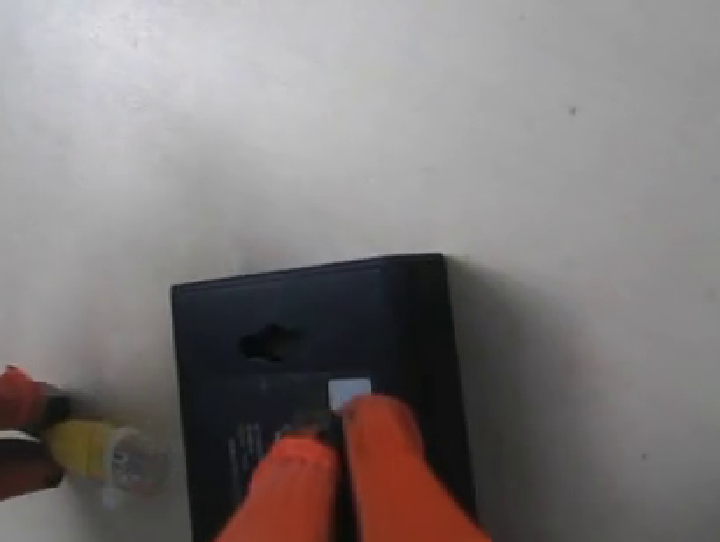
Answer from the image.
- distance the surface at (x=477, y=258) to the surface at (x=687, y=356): 42 mm
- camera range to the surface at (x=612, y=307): 156 mm
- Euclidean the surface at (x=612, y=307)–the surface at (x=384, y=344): 41 mm
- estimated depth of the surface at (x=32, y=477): 220 mm
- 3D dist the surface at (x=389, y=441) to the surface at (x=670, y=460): 69 mm
